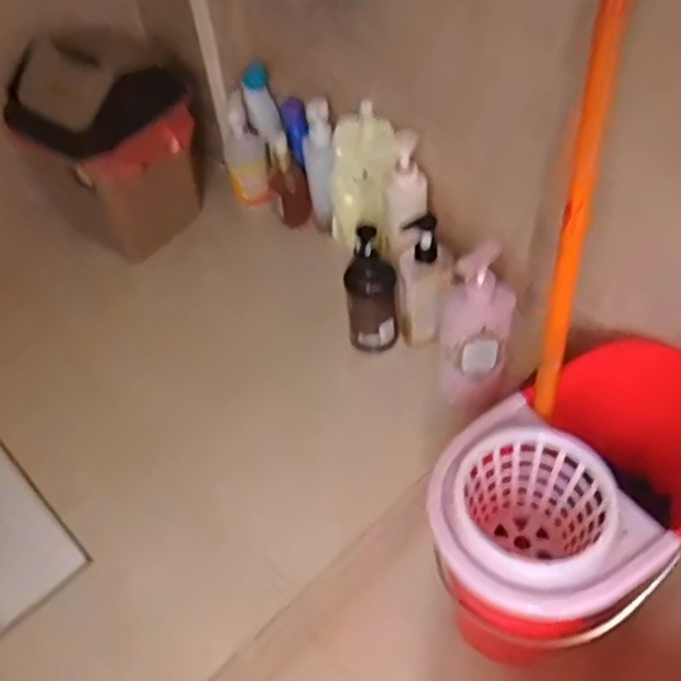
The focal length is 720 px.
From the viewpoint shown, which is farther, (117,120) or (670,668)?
(117,120)

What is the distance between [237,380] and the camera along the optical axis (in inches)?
45.68

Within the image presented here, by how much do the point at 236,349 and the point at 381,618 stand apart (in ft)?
1.55

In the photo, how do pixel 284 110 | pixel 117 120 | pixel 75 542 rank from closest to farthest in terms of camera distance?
pixel 75 542, pixel 117 120, pixel 284 110

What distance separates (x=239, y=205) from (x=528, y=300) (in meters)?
0.55

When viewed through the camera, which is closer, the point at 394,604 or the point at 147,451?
the point at 394,604

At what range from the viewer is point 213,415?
1129 millimetres

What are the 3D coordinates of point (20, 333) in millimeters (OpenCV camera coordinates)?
(-499, -11, 1122)

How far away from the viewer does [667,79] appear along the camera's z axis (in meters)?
0.67

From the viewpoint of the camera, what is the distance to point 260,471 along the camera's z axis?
108.9cm

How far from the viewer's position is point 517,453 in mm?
799

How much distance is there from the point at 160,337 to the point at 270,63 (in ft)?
1.61

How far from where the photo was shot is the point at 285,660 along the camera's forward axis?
936mm

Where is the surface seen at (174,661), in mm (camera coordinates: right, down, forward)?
(-209, 403, 902)

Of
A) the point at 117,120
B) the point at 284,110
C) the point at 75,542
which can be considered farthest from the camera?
the point at 284,110

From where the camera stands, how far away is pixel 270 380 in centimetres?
114.9

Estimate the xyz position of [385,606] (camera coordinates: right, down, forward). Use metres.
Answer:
(0.061, 0.362, 0.977)

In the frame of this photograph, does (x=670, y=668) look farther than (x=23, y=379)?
No

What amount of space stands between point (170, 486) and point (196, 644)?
9.15 inches

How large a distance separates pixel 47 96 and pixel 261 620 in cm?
83.4

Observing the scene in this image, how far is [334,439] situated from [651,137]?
0.61 meters

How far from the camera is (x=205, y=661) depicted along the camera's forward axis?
0.91 metres

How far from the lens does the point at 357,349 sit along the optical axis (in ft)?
3.60
